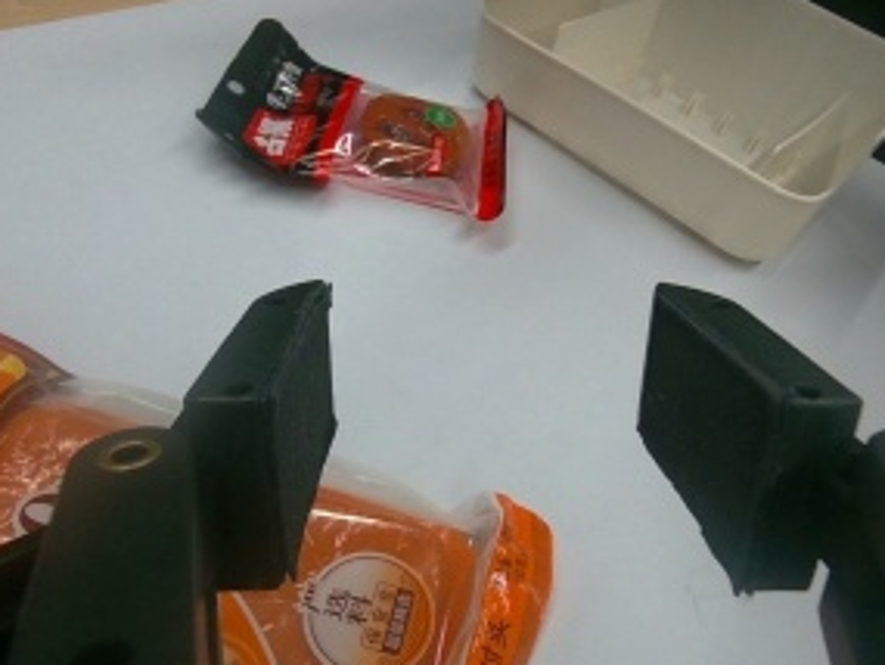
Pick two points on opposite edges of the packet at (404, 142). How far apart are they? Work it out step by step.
Actual size: about 15.0 cm
Edges: (226, 78), (503, 178)
Apparent size = sqrt((503 - 226)^2 + (178 - 78)^2) = 294 px
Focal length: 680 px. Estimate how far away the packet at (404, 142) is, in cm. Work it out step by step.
Distance from the camera = focal length * actual size / apparent size = 680 * 15.0 / 294 = 34.7 cm
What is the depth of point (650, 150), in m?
0.360
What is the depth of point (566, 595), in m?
0.225
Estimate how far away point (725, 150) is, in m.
0.445
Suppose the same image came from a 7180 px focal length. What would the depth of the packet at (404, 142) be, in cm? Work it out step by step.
Distance from the camera = focal length * actual size / apparent size = 7180 * 15.0 / 294 = 366.3 cm
